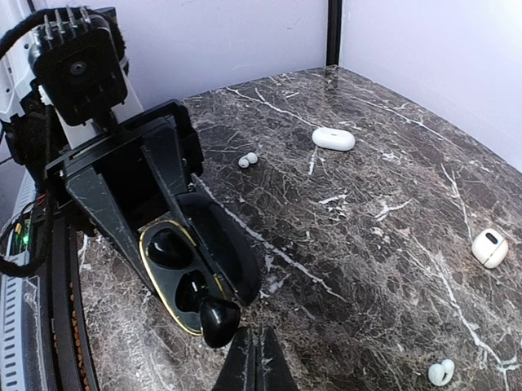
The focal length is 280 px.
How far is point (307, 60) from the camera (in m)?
0.748
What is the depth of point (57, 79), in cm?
8.8
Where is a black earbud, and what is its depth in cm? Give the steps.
Location: (167, 250)
Edge pixels: (157, 263), (182, 239)
Apparent size = sqrt((182 - 157)^2 + (263 - 239)^2) = 35 px
Actual size: about 1.4 cm
Depth = focal length * actual size / apparent size = 280 * 1.4 / 35 = 11.2 cm
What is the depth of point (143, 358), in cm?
20.7
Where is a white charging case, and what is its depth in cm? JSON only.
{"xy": [490, 248], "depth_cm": 23.6}
